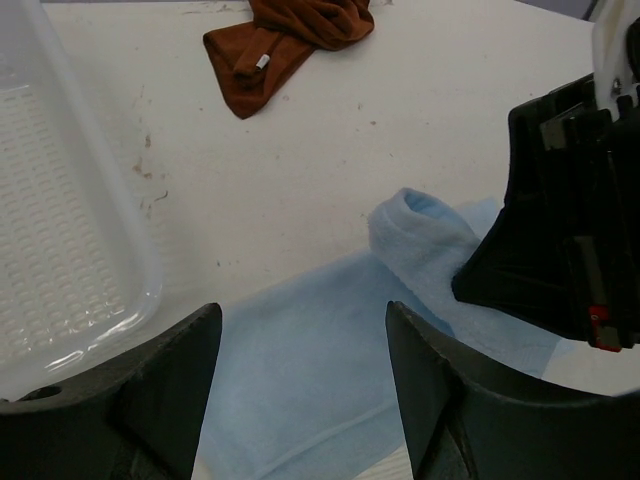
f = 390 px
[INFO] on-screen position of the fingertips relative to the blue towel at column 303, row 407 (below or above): above
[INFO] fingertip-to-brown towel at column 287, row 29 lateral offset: left by 4 cm
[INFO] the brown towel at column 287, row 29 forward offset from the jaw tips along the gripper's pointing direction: 43 cm
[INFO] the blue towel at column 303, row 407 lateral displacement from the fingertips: left by 1 cm
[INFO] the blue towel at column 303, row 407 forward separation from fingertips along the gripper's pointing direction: 4 cm
